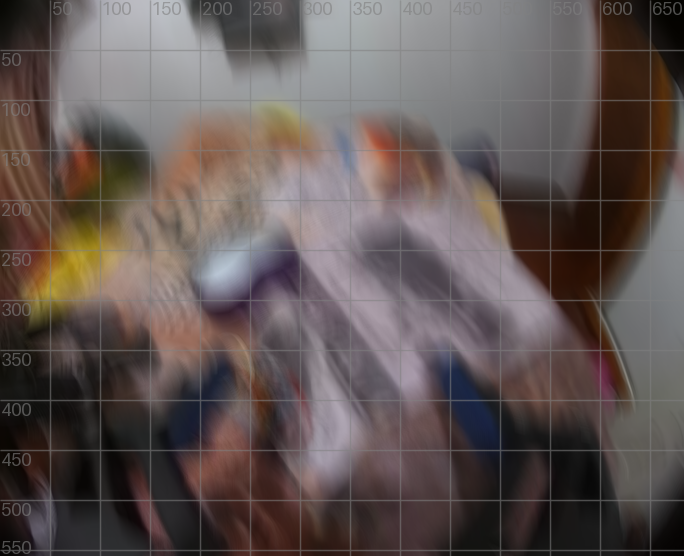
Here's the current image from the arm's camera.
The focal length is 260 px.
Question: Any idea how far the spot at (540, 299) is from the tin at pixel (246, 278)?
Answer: About 25.1 centimeters, straight-line.

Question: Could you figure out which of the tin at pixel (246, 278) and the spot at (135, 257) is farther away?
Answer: The spot at (135, 257) is deeper.

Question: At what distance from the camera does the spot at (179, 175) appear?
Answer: It's 54.4 centimeters away.

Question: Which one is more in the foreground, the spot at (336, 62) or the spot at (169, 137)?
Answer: The spot at (336, 62), by the look of it.

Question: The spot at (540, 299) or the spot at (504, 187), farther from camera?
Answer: The spot at (504, 187) is deeper.

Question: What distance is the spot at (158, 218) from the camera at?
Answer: Roughly 31.9 centimeters from the viewpoint.

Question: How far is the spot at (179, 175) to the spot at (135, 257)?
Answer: Straight line: 39.5 centimeters.

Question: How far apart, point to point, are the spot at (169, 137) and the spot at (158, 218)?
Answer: Estimated: 142.4 centimeters.

